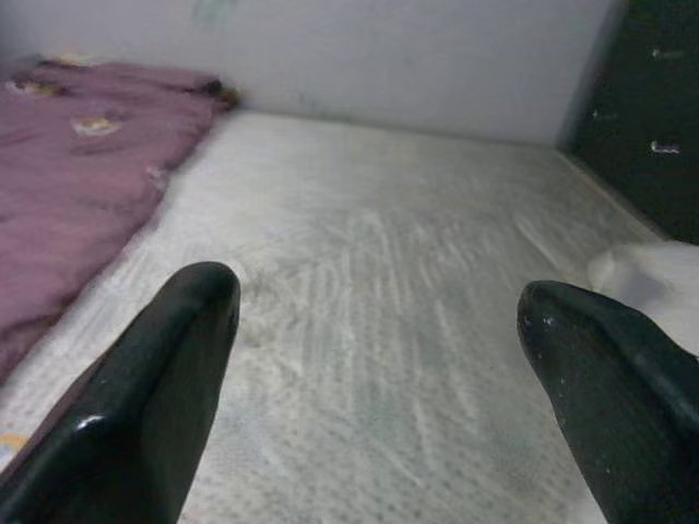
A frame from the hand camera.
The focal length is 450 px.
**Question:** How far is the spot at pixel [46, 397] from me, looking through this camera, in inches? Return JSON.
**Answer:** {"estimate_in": 19.4}

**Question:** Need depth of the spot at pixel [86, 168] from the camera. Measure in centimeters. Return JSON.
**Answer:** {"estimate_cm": 89.1}

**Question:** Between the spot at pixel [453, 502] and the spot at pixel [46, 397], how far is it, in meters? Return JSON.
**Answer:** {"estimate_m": 0.452}

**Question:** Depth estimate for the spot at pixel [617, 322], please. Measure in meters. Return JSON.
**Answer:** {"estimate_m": 0.075}

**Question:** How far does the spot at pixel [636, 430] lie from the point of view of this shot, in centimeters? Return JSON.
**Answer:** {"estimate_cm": 6.6}

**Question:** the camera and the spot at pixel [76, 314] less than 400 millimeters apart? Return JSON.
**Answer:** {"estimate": false}

